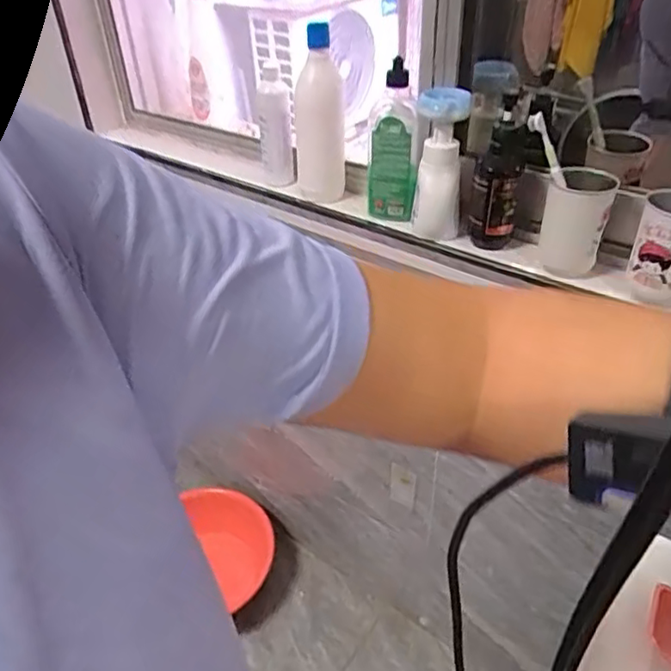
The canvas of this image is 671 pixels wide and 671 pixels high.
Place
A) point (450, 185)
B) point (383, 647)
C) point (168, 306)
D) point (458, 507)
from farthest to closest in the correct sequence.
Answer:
point (383, 647) → point (458, 507) → point (450, 185) → point (168, 306)

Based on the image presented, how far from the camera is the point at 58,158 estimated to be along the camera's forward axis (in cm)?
20.5

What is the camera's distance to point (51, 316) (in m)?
0.200

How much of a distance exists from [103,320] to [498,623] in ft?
4.099

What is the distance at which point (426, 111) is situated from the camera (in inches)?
32.08

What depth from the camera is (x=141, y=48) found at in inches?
51.37

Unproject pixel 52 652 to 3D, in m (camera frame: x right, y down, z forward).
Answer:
(-0.095, 0.107, 0.207)

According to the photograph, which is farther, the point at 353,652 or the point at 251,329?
the point at 353,652

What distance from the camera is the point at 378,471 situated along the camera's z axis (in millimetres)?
1259

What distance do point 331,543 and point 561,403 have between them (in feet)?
4.592

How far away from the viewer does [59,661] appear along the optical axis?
8.22 inches

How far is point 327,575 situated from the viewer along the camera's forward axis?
64.01 inches

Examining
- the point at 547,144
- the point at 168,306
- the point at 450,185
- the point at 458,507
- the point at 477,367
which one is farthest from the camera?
the point at 458,507

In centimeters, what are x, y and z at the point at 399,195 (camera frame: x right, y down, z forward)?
(9.5, -20.8, 91.7)

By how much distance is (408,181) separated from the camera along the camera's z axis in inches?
35.10

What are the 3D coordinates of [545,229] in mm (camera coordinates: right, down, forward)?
(288, -145, 842)

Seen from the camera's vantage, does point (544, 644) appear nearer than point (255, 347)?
No

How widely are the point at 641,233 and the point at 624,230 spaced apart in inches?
8.40

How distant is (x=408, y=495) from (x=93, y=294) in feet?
3.645

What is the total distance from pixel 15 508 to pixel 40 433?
2.5 centimetres

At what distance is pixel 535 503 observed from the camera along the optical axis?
1014 mm

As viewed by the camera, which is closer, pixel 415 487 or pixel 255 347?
pixel 255 347

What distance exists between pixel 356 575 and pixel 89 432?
1458mm
